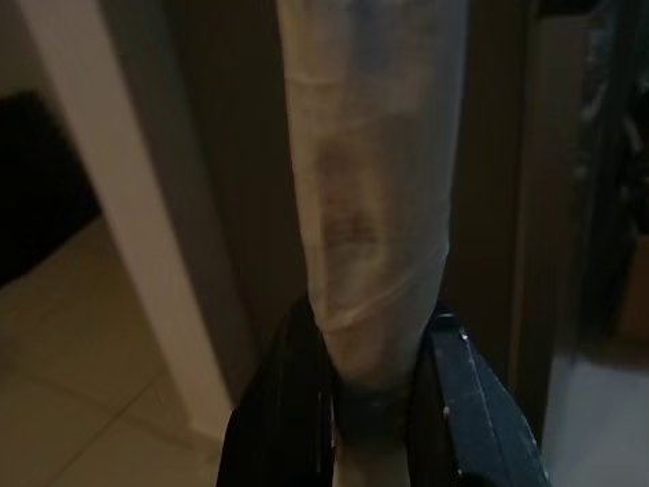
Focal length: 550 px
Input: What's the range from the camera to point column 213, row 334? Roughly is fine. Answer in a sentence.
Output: The depth is 86cm.
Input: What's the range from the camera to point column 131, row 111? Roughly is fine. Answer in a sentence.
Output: The depth is 68cm.
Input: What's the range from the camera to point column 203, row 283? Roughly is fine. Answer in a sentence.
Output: The depth is 83cm.
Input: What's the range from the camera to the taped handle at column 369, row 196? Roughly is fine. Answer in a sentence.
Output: The depth is 6cm.
